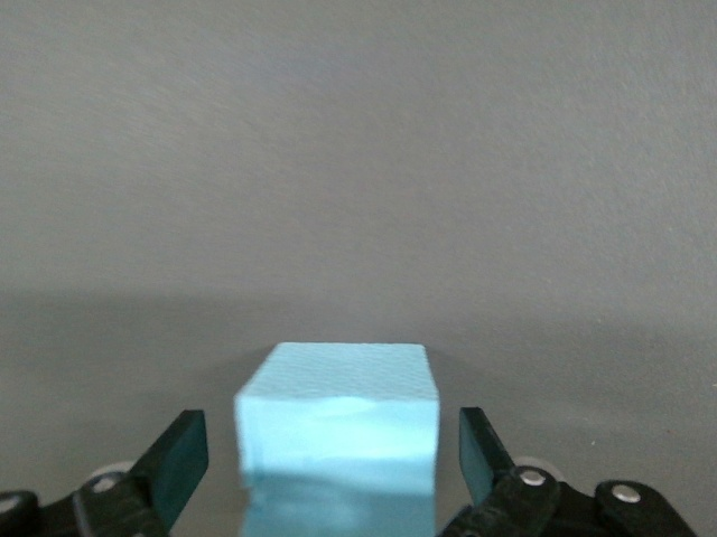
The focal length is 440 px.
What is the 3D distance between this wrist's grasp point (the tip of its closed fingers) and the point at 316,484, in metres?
0.03

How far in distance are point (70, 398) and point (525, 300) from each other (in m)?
0.19

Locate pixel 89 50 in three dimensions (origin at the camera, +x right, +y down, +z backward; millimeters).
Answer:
(-106, -87, -168)

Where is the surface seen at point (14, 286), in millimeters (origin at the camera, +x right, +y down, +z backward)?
(-142, 6, -175)

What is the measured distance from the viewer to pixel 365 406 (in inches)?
5.22

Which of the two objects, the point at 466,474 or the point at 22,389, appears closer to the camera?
the point at 466,474

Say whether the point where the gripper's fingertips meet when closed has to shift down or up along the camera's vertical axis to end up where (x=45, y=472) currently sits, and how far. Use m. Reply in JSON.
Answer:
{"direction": "down", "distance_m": 0.023}

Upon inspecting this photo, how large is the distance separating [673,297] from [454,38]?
0.13 m

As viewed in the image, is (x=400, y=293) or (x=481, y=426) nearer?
(x=481, y=426)

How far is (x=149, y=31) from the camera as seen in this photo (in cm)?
16.6

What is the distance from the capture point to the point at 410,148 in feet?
0.54

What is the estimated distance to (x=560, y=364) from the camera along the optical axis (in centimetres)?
17.2

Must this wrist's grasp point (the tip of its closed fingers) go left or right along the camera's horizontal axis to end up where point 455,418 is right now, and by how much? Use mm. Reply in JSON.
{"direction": "right", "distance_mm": 49}

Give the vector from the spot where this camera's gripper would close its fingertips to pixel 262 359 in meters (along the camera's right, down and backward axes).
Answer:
(-0.030, -0.027, -0.014)

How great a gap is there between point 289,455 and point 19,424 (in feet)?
0.42

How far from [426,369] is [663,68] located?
0.463 ft

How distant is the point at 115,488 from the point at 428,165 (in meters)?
0.14

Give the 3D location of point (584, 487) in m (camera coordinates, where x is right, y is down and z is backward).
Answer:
(0.091, 0.088, -0.177)

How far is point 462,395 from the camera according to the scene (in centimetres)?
17.5

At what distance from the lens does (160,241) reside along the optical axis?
0.17m

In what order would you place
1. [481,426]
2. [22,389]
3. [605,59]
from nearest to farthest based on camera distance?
[481,426] < [605,59] < [22,389]

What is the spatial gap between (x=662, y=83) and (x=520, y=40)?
5.5 centimetres

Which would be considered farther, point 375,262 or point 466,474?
point 375,262

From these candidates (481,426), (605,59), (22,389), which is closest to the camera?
(481,426)

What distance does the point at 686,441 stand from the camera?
0.17m

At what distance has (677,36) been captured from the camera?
157mm

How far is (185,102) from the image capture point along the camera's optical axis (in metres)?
0.17
